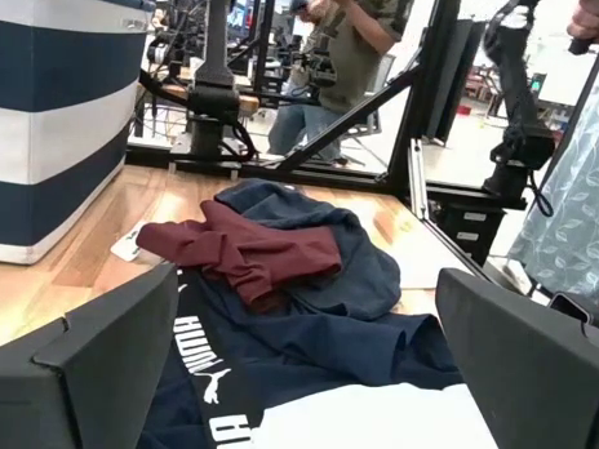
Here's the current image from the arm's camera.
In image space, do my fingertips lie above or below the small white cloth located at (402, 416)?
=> Above.
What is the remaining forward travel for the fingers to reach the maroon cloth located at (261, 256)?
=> 30.6 centimeters.
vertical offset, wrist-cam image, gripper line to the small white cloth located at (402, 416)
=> Down 16.3 centimeters.
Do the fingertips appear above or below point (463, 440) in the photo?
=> Above.
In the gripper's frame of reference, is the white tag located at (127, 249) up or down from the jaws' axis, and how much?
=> Down 14.8 centimeters.
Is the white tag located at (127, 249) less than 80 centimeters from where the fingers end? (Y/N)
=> Y.
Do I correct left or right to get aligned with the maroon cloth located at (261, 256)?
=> Left.
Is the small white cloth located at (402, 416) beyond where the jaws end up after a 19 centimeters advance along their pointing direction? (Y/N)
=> N.
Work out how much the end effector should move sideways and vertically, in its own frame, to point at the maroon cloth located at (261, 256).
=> Left 2.2 centimeters, down 13.1 centimeters.
